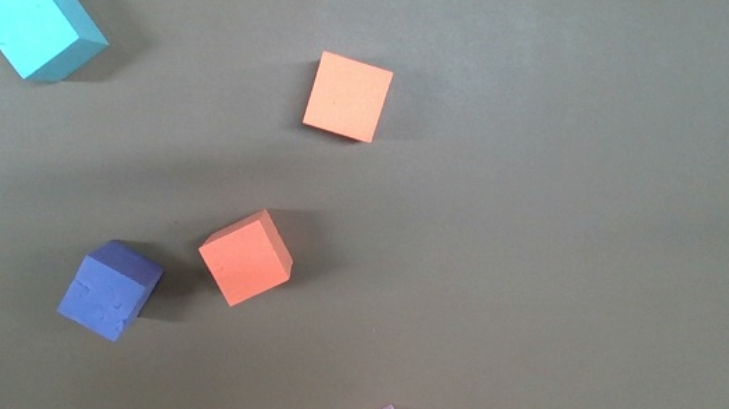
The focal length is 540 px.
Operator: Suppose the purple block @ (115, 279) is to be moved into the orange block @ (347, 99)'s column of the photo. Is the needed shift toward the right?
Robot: yes
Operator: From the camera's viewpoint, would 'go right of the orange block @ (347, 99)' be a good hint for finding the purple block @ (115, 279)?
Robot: no
